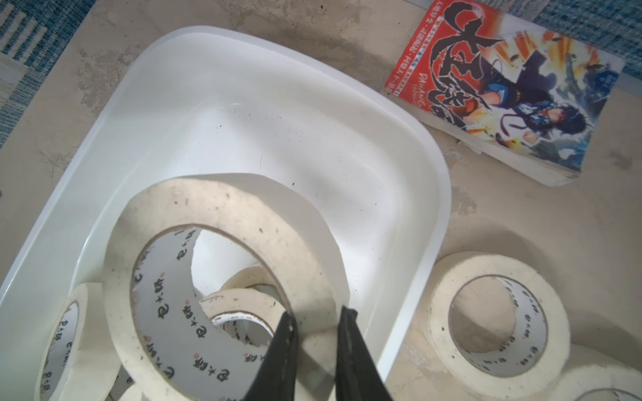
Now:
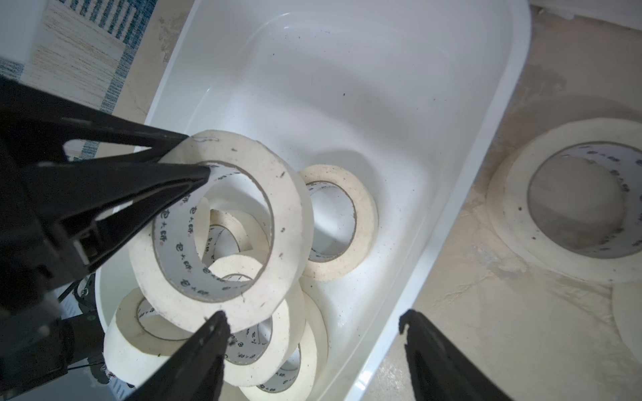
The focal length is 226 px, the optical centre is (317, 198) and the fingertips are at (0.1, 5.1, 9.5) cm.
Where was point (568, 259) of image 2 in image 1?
[477, 377]
